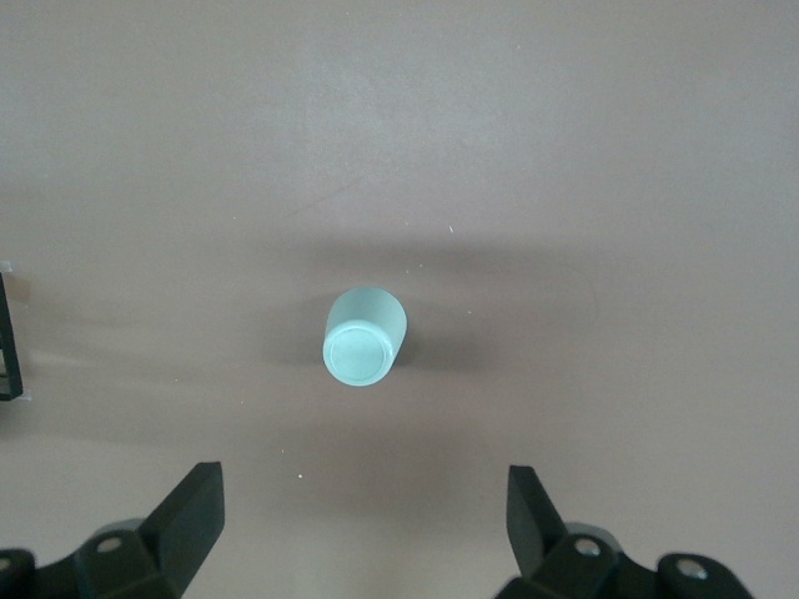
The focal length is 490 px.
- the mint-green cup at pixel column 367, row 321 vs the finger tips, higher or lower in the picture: higher
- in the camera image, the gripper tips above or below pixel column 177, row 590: above
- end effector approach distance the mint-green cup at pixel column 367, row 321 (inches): 8.8
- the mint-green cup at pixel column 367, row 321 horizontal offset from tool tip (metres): left 0.015
